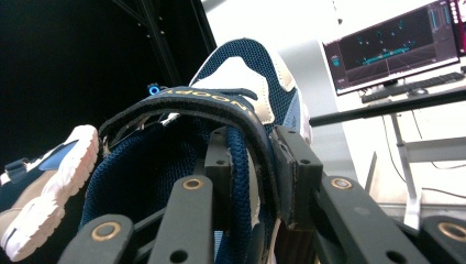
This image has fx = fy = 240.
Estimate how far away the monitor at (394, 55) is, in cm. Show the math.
True size ≈ 33.5 cm
Opposite edges: (383, 21), (401, 77)
Apparent size = √((401 − 383)² + (77 − 21)²) = 59 px
Depth = focal length × true size ÷ apparent size = 240 × 33.5 ÷ 59 = 136.3 cm
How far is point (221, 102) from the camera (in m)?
0.085
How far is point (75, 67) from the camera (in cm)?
116.5
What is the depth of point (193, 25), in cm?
155.4
